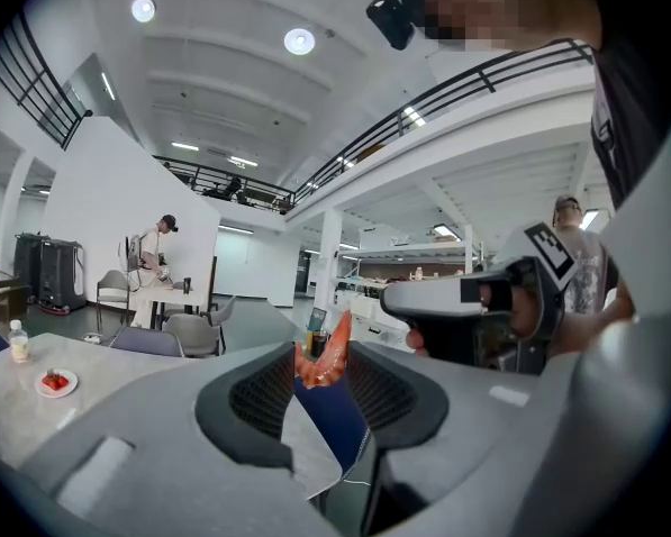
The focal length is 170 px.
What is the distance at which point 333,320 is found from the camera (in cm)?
278.9

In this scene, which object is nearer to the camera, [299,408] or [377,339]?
[299,408]

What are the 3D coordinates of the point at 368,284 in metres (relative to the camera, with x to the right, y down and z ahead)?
(0.401, 0.202, 2.074)

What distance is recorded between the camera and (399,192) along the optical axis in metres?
2.60

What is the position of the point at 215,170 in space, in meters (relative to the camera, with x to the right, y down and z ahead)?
(-3.242, -2.674, 3.556)

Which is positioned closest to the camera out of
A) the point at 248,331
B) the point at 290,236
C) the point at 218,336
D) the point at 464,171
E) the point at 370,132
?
the point at 218,336

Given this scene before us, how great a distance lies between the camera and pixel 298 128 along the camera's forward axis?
190.92 inches

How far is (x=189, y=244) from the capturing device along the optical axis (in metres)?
2.27

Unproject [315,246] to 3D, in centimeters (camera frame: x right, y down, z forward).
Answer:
(-86.2, -93.9, 715.3)

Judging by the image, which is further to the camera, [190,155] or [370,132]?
[190,155]

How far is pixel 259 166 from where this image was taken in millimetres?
6619

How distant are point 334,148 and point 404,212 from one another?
4.19 meters

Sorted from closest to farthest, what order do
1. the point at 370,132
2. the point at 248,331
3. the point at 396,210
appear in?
the point at 370,132 → the point at 248,331 → the point at 396,210

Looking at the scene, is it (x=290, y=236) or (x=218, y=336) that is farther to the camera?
(x=290, y=236)

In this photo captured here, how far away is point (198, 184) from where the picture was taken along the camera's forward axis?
3522mm

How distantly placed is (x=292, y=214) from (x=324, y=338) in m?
3.18

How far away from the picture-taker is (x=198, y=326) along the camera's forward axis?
3.291ft

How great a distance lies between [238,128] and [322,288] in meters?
6.54

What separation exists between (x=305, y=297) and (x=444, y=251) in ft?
21.48

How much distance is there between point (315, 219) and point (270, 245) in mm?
2747

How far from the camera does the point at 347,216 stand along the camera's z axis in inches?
145.41

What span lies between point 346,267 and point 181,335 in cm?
694.2

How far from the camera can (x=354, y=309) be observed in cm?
211.8
